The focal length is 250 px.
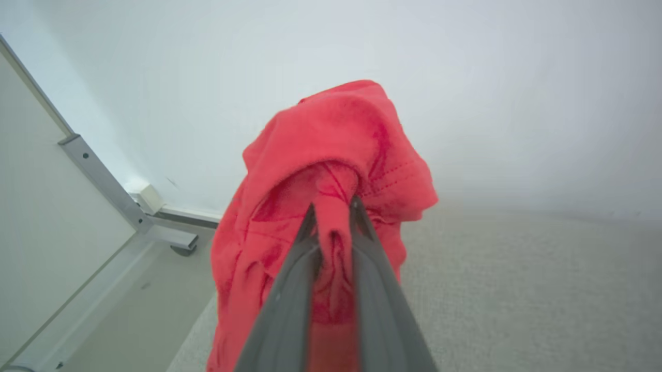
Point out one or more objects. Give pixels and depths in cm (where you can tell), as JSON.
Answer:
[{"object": "metal-framed panel", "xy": [104, 176], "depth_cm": 62.0}, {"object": "garment", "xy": [331, 135]}]

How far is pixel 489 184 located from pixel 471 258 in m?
0.21

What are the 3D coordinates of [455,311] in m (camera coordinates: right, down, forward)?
(0.114, 0.105, 0.223)

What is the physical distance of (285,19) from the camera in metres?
0.36

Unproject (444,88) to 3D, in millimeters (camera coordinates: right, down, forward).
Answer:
(162, -154, 353)

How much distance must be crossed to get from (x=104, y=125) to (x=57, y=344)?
1.857 ft

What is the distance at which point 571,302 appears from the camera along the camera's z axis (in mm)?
216

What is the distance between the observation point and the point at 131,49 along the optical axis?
47.5cm

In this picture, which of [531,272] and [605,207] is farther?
[605,207]

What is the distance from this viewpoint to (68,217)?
0.57 meters

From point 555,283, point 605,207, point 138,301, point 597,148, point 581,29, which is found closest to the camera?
point 555,283

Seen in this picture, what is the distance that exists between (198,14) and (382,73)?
313 millimetres

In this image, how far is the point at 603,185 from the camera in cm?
36.1

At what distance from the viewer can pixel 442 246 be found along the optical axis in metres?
0.28

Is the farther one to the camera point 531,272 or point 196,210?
point 196,210

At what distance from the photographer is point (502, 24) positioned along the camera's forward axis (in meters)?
0.29

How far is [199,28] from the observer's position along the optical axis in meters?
0.41

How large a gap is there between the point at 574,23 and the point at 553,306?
313 mm
